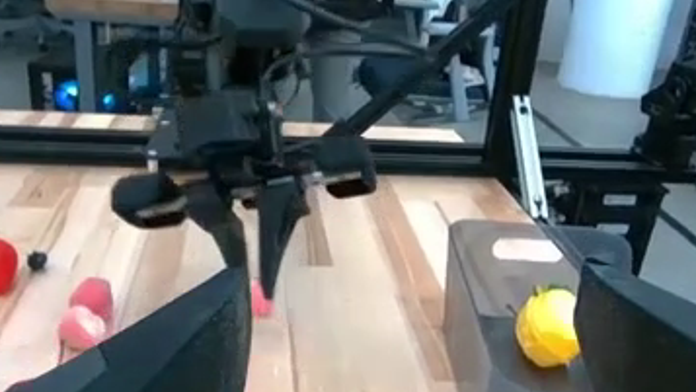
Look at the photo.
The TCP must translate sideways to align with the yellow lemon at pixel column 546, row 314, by 125mm to the right.
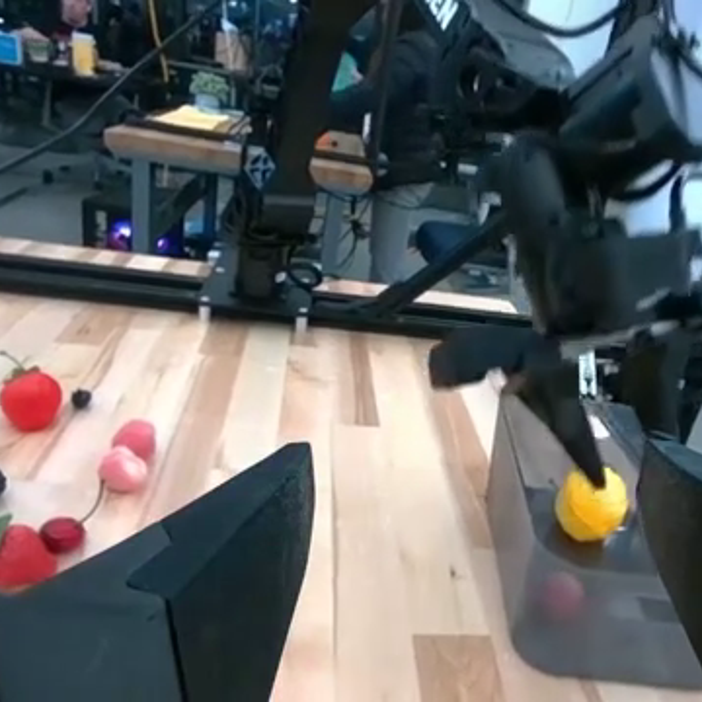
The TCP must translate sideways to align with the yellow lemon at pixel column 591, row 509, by 111mm to the right.
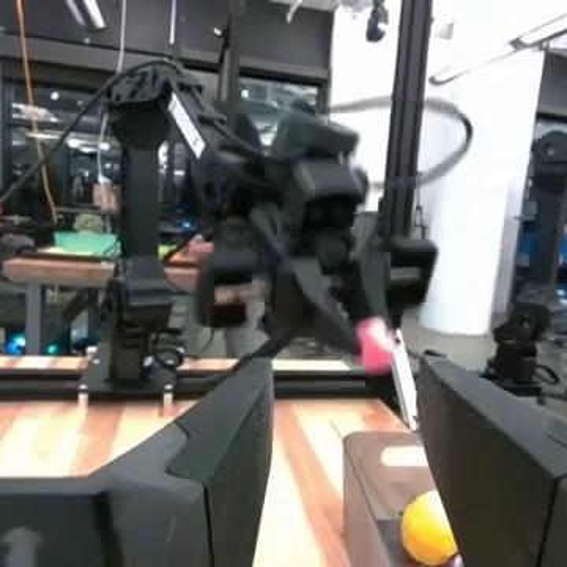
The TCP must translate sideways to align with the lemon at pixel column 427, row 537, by 90mm to the right.
